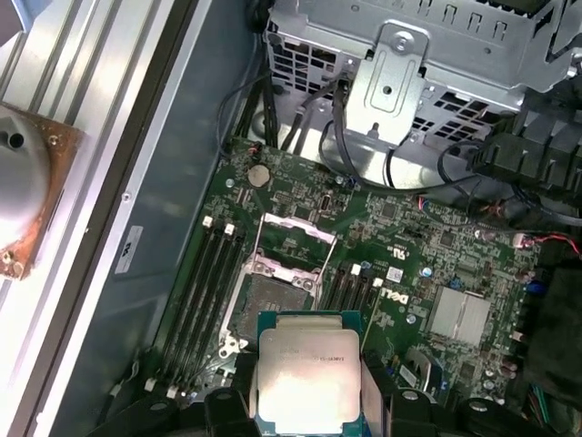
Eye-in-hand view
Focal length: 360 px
Under 70cm from the camera, the cpu cover at pixel (291, 235)? Write 1 for yes and 0 for no.
1

How far off is the chip at pixel (308, 373) from whoever took this picture, in centimetres?
15.0cm

From where the camera stands, is the point at (69, 396) or the point at (45, 29) closer?
the point at (69, 396)

Depth reading at the point at (357, 153), in centimetres?
34.9cm

How far from the camera would you say the point at (273, 377) is, in centimetres?
15.1cm

How far does the point at (277, 352) lie from the point of view of this shot, in centimetres?
15.2cm

Quick check: how far is the cpu cover at pixel (291, 235) from the chip at pixel (308, 373), in centimetres?
18.6cm

please estimate depth for the point at (576, 210)
In centimetres, please.
29.9cm

